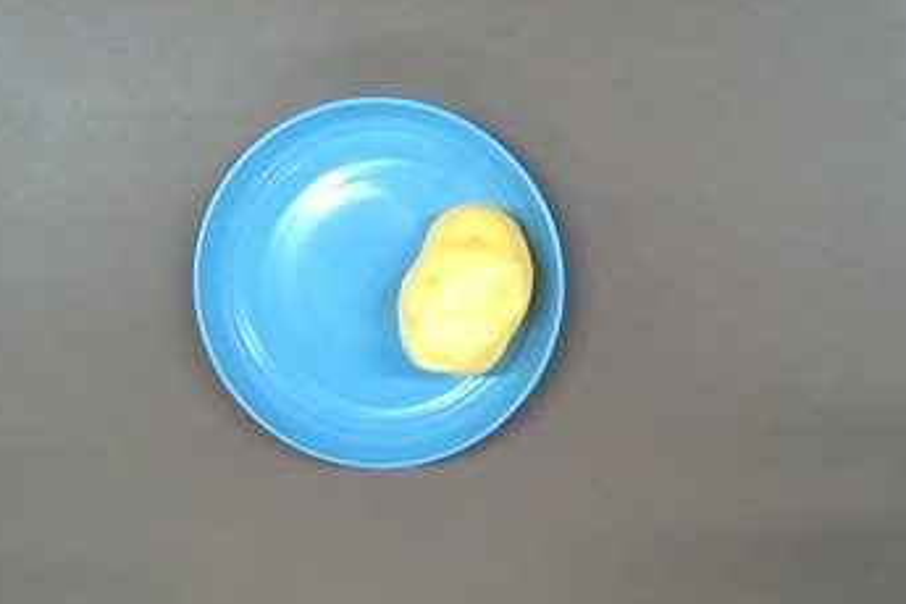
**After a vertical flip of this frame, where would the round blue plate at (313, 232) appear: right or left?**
Left.

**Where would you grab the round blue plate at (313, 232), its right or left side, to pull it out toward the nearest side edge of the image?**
Left.

